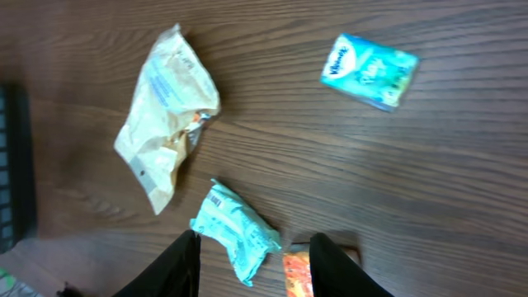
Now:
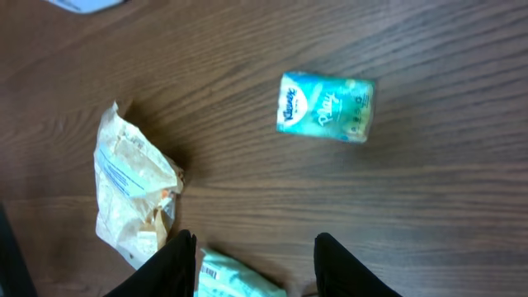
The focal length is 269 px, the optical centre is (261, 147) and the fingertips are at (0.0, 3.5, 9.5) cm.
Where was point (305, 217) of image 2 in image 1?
[317, 170]
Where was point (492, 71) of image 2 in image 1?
[524, 74]
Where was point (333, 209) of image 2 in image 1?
[345, 169]
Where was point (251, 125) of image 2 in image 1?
[293, 77]
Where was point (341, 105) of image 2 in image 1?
[384, 71]
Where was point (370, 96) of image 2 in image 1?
[413, 68]
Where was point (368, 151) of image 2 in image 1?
[393, 122]
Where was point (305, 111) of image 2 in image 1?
[351, 70]
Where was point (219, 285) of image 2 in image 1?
[219, 214]
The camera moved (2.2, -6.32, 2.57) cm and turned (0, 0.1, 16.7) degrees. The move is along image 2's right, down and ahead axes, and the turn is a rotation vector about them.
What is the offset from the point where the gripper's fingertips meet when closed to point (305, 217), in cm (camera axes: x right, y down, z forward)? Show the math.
Same point in image 1: (317, 170)
Lens distortion: small
Without the rotation = (317, 170) rotated by (0, -0.1, -16.7) degrees = (321, 153)
Parallax in y = 153 - 217 = -64 px
Pixels from centre = 153 - 147 = 6 px
Depth = (focal length * move down - pixels from centre * move ahead) / parallax = (269 * (-6.32) - 6 * 2.57) / (-64) = (-1700.08 - 15.42) / (-64) = -1715.5 / (-64) = 26.8 cm
Right of the camera = (x - centre x) * depth / focal length = (305 - 261) * 26.8 / 269 = 4.4 cm
Down from the camera = (y - centre y) * depth / focal length = (217 - 147) * 26.8 / 269 = 7.0 cm
From the fingertips = (right, down, depth) - fingertips = (4.4, 7.0, 26.8) - (0.0, 3.5, 9.5) = (4.4, 3.5, 17.3) cm
Would closing now pinch that exact spot? no
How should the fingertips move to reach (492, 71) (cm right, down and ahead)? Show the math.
Same point in image 1: (524, 74)
Lens distortion: small
Without the rotation = (524, 74) rotated by (0, -0.1, -16.7) degrees = (491, 2)
Parallax in y = 2 - 71 = -69 px
Pixels from centre = 2 - 147 = -145 px
Depth = (focal length * move down - pixels from centre * move ahead) / parallax = (269 * (-6.32) - (-145) * 2.57) / (-69) = (-1700.08 - (-372.65)) / (-69) = -1327.43 / (-69) = 19.2 cm
Right of the camera: about 16.7 cm
Down from the camera: about -5.5 cm
From the fingertips = (right, down, depth) - fingertips = (16.7, -5.5, 19.2) - (0.0, 3.5, 9.5) = (16.7, -9.0, 9.7) cm
Would closing now pinch that exact spot? no
